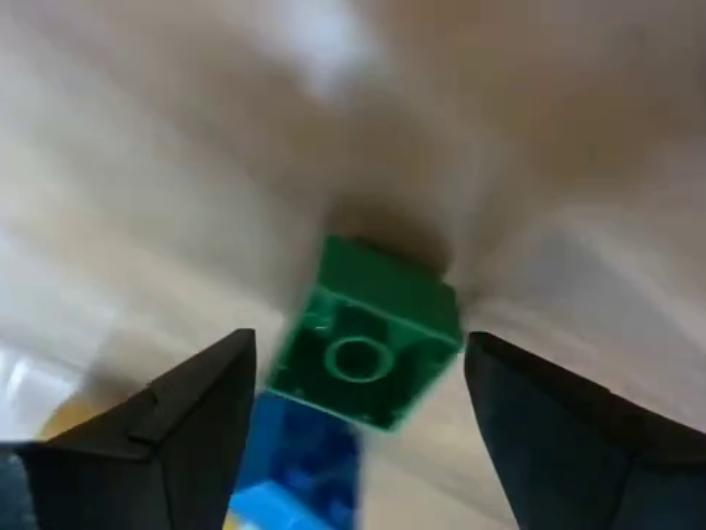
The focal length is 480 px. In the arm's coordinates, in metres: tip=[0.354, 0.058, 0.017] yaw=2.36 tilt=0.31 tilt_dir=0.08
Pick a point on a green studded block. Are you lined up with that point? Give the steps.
Green studded block: pixel (372, 343)
Going straight down, the gripper lands at: (364, 353)
Error right in the picture ≈ 0.003 m
Error up in the picture ≈ 0.013 m
Picture right, in the arm's axes = (cos(yaw), sin(yaw)) = (cos(2.36), sin(2.36)) = (-0.710, 0.704)
Picture up, in the arm's axes = (-sin(yaw), cos(yaw)) = (-0.704, -0.710)
Move = error right × picture right + error up × picture up = 0.003 × (-0.710, 0.704) + 0.013 × (-0.704, -0.710) = (-0.011, -0.007) m
Goal = tip + move = (0.354, 0.058) + (-0.011, -0.007) = (0.343, 0.051) m
Length of the move = √((-0.011)² + (-0.007)²) = 0.013 m
Lined up (within 0.02 m)? 0.013 < 0.02, so yes
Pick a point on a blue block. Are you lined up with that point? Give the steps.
Blue block: pixel (305, 448)
Going straight down, the gripper lands at: (364, 353)
Error right in the picture ≈ -0.012 m
Error up in the picture ≈ -0.028 m
Picture right, in the arm's axes = (cos(yaw), sin(yaw)) = (cos(2.36), sin(2.36)) = (-0.710, 0.704)
Picture up, in the arm's axes = (-sin(yaw), cos(yaw)) = (-0.704, -0.710)
Move = error right × picture right + error up × picture up = -0.012 × (-0.710, 0.704) + (-0.028) × (-0.704, -0.710) = (0.028, 0.011) m
Goal = tip + move = (0.354, 0.058) + (0.028, 0.011) = (0.382, 0.069) m
Length of the move = √(0.028² + 0.011²) = 0.030 m
Lined up (within 0.02 m)? 0.030 ≥ 0.02, so no
